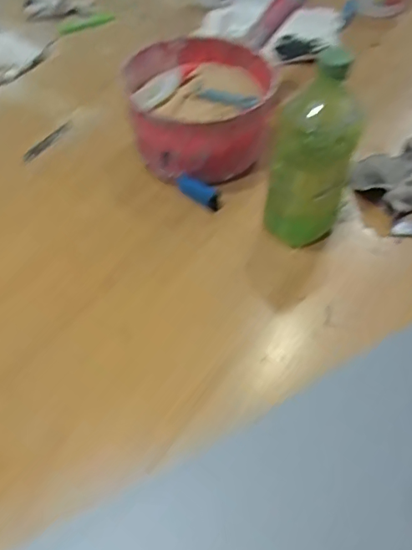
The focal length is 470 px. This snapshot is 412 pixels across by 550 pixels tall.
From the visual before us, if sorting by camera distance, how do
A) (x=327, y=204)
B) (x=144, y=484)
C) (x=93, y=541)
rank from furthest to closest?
(x=327, y=204), (x=144, y=484), (x=93, y=541)

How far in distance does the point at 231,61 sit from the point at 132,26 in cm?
34.5

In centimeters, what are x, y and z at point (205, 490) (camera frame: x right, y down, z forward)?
(-0.1, 18.6, 40.1)

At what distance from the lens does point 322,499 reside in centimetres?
39.1

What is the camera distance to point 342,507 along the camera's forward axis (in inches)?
15.17

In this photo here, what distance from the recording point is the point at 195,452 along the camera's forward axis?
0.416 meters

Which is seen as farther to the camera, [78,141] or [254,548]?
[78,141]

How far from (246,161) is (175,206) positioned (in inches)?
4.47

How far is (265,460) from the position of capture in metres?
0.411

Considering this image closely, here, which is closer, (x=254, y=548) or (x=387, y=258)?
(x=254, y=548)

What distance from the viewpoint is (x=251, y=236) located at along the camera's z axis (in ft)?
1.825

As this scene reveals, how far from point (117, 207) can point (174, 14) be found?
0.543m

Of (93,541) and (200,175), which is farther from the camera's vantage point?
(200,175)

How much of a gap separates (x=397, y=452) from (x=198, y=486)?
0.555 ft

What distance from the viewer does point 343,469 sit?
0.394m

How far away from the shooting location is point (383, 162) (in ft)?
2.110

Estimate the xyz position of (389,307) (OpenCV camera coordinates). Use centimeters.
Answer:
(20.1, 3.5, 51.7)

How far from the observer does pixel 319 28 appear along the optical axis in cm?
86.0

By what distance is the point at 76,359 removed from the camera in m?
0.477

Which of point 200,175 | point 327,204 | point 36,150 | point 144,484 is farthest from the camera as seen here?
point 36,150

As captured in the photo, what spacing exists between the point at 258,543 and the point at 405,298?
0.990 ft

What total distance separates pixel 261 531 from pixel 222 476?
0.053 metres

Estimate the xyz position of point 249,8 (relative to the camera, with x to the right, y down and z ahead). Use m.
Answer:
(0.080, -0.493, 0.880)
